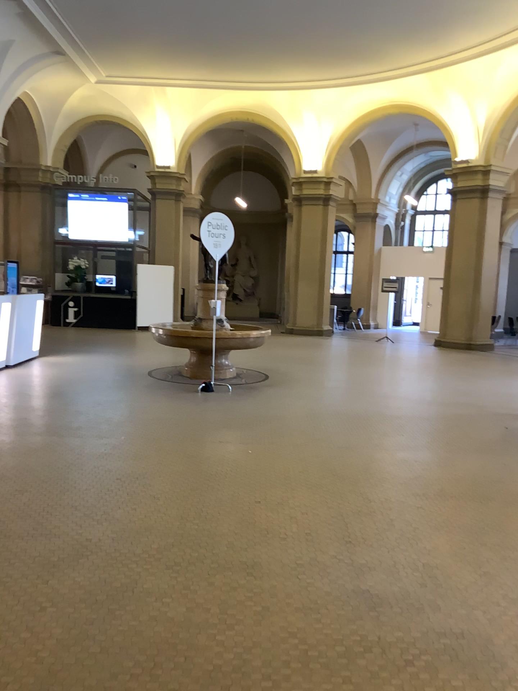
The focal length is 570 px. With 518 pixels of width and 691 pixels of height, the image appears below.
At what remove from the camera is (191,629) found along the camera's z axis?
8.22 feet

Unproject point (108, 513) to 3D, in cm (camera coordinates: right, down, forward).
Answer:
(-96, 112, 367)

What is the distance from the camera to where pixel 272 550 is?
3.26 m

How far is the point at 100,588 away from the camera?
9.16 feet

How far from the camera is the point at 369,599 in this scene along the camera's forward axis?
2.81 meters

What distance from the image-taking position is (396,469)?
185 inches

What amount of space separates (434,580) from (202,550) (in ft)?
4.14

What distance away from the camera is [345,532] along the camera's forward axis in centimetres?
356

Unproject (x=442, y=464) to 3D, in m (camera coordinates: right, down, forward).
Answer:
(1.57, 1.07, 4.86)

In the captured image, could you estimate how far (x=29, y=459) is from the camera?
4.58 m

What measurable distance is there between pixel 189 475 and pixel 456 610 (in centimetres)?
225

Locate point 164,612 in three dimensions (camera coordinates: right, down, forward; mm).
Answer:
(-427, 1256, 2617)

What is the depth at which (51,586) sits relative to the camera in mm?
2799

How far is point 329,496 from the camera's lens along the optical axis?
13.5ft

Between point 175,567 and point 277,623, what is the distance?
0.70 meters
